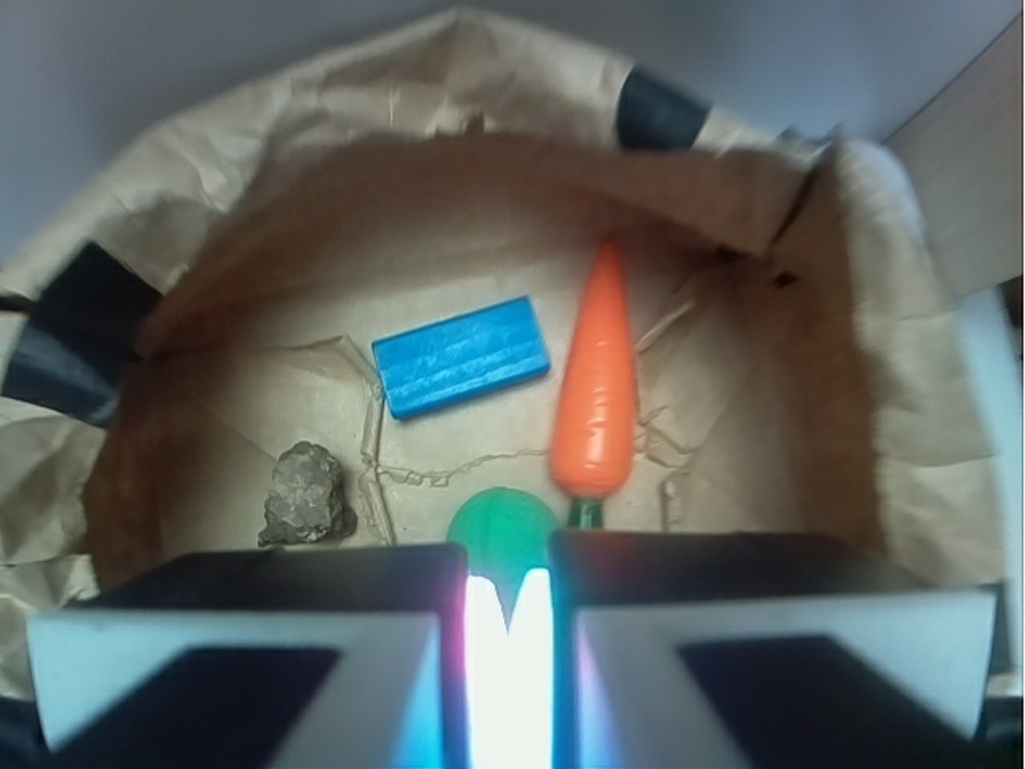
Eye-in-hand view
required jaw opening for the blue block = 3.0 centimeters.
the blue block located at (450, 361) to the toy carrot located at (593, 441) straight line = 5.9 centimeters.
true length of the blue block = 6.0 centimeters.
